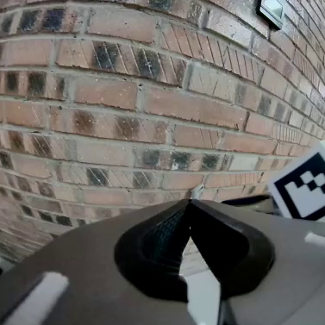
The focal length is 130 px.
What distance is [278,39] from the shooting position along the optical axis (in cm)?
15.3

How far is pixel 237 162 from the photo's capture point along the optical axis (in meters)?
0.33

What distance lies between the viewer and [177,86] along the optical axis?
208 mm

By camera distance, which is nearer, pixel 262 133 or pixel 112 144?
pixel 112 144

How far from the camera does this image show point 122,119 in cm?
22.9

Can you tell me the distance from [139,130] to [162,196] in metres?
0.18

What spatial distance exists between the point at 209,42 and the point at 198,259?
0.97m

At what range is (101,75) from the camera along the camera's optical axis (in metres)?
0.18

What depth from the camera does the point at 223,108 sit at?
24.2 cm

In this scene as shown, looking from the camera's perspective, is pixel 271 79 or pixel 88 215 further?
pixel 88 215

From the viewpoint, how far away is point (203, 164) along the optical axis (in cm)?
31.4

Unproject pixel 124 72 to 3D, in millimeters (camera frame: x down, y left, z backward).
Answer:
(-146, 69, -185)

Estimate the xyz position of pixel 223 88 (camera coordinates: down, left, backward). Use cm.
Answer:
(-15.1, -12.2, -21.8)

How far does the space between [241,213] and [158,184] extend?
0.26m

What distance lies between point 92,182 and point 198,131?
26.3 cm

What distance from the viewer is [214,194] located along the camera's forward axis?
0.38 m

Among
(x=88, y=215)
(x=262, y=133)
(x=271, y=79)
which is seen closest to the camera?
(x=271, y=79)
